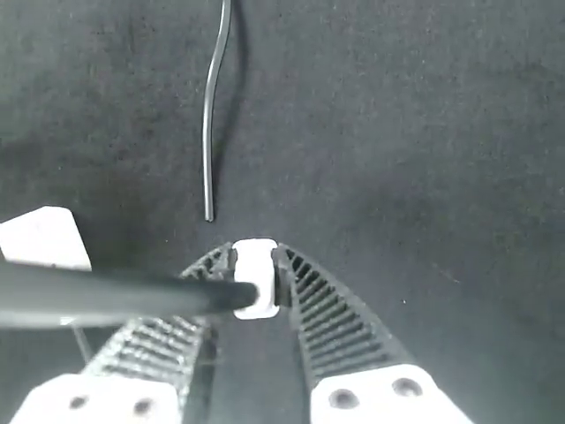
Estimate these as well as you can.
The distance from the camera to the white block at (43, 239) is 20.0 cm.
The distance from the camera to the small white plug at (258, 269) is 11.8 cm.
The distance from the camera to point (56, 215) is 20.8 cm.
The distance from the camera to point (350, 250) is 20.7 cm.
The distance from the camera to point (266, 190) is 21.0 cm.
